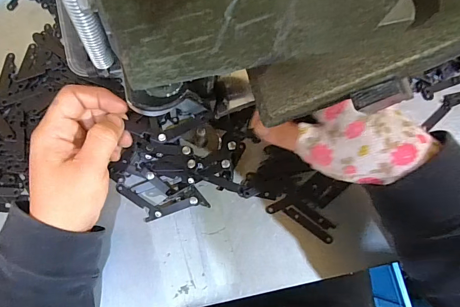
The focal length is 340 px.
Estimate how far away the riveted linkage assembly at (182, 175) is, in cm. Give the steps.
Edge pixels: (111, 176), (245, 144)
Real size ≈ 13.2 cm
Apparent size = √((245 − 111)² + (176 − 144)²) = 138 px
Distance = focal length × real size ÷ apparent size = 340 × 13.2 ÷ 138 = 32.5 cm
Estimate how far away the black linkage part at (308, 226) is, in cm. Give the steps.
Edge pixels: (286, 207), (332, 241)
Real size ≈ 5.6 cm
Apparent size = √((332 − 286)² + (241 − 207)²) = 57 px
Distance = focal length × real size ÷ apparent size = 340 × 5.6 ÷ 57 = 33.4 cm
